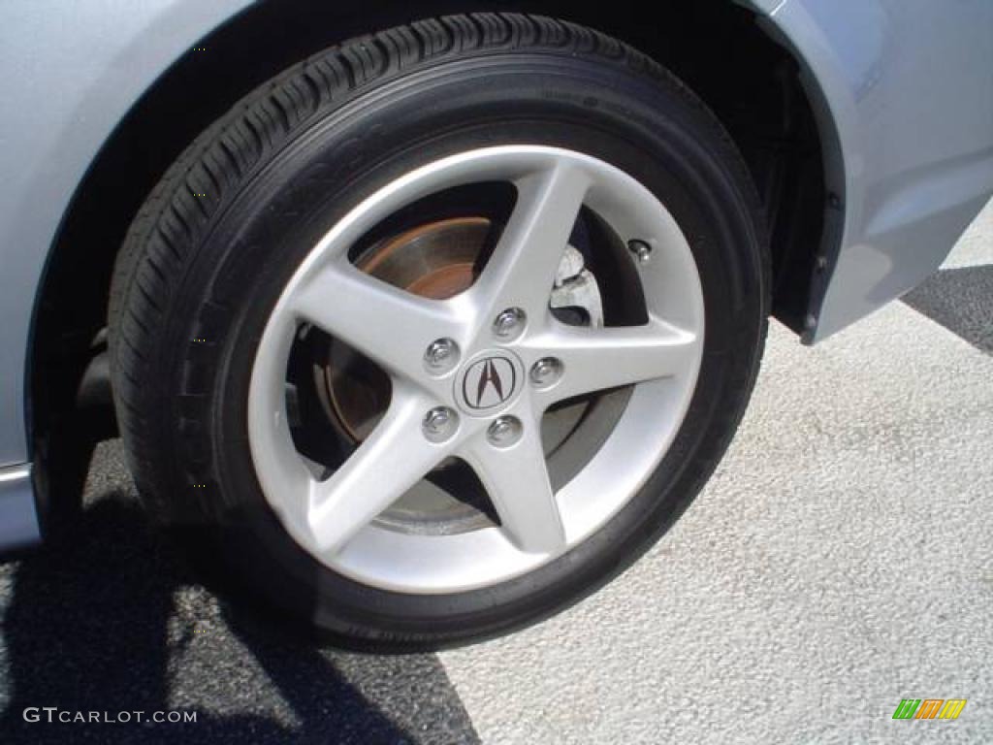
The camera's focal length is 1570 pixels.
Need depth of the silver alloy wheel near (483, 376) from the camera. In meters, please. Answer in JSON.
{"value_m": 1.46}

I'm wondering how far the brake rotor near (411, 274) is from the rim lip near (592, 479). In meters, please. Answer in JSON.
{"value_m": 0.30}

Depth estimate for the rim lip near (592, 479), please. In meters, please. Answer in JSON.
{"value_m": 1.62}

How far into the scene is the black tire near (314, 183), counting from the camera? In meters, please. Answer in JSON.
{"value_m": 1.31}

What's the depth to the spoke of wheel near (375, 316)? In meters, please. Answer in JSON.
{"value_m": 1.39}

Range to the brake rotor near (411, 274)? In meters, please. Answer in JSON.
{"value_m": 1.49}

